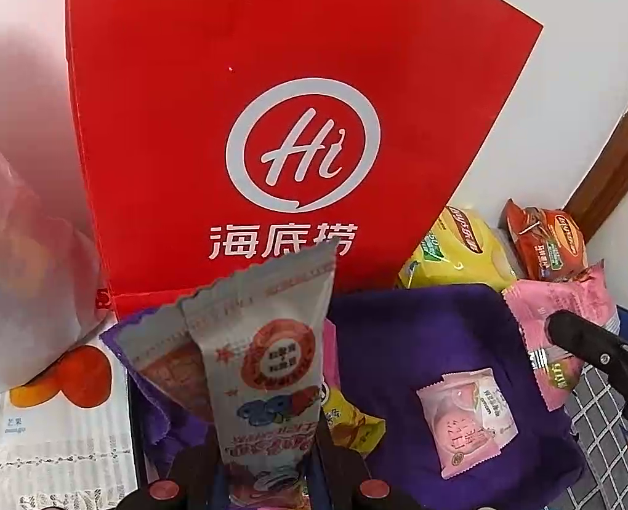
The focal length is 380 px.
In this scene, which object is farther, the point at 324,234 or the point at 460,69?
the point at 324,234

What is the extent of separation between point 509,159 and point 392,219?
0.928ft

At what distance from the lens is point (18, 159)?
19.8 centimetres

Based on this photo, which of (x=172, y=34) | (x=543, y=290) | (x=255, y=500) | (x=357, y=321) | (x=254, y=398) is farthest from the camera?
(x=357, y=321)

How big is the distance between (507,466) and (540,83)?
0.39 metres

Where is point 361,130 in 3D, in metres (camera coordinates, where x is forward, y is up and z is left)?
(0.193, 0.066, -0.026)

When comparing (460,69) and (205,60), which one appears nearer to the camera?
(205,60)

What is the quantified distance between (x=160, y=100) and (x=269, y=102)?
4.9cm

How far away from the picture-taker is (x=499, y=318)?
1.098 ft

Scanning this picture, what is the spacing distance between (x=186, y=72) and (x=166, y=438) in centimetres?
19.8

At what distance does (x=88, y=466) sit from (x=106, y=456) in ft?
0.05

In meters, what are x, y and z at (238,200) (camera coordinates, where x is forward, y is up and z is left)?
(0.203, 0.030, 0.040)

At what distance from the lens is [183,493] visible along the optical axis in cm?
6.6

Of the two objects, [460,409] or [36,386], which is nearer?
[36,386]

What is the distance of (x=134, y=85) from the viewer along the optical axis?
133mm

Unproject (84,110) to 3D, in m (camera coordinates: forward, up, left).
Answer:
(0.131, 0.066, 0.092)

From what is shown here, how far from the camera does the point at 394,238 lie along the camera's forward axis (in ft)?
0.87

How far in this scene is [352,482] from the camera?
74 mm

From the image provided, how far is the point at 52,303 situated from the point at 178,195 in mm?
109

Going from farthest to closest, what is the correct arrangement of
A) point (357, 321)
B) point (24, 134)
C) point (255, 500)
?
point (357, 321)
point (24, 134)
point (255, 500)

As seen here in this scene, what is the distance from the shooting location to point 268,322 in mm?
67

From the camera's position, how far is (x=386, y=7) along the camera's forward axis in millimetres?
142

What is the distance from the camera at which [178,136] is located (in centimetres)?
16.1
